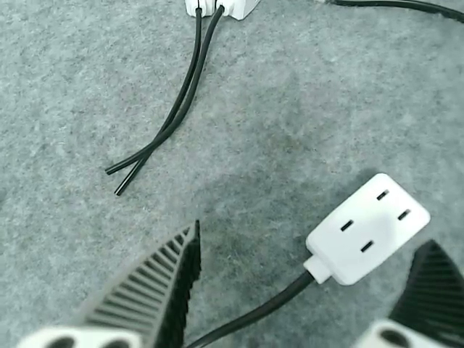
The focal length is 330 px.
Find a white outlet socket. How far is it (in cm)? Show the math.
Location: (367, 227)
Opposite edges: (323, 265), (408, 193)
Span in the image = √((408 − 323)² + (265 − 193)²) = 111 px
Physical span ≈ 5.0 cm
Distance from the camera = focal length × physical span ÷ span in the image = 330 × 5.0 ÷ 111 = 14.9 cm
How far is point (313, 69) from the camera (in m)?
0.20
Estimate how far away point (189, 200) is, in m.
0.18
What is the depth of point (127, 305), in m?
0.08
